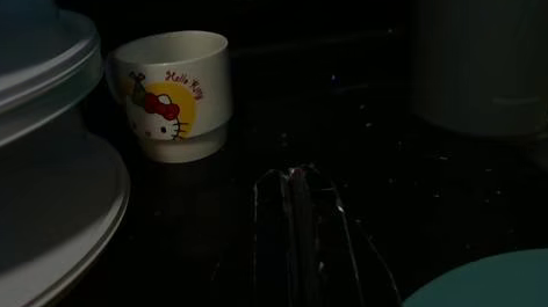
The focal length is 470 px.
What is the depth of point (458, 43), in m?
0.339
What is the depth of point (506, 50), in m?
0.328
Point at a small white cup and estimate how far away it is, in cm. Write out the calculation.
Location: (170, 78)
Endpoints: (118, 102), (230, 92)
Span in pixels = √((230 - 118)² + (102 - 92)²) = 112 px
Actual span ≈ 8.1 cm
Distance = focal length × actual span / span in pixels = 470 × 8.1 / 112 = 34.0 cm
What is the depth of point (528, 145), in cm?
38.8
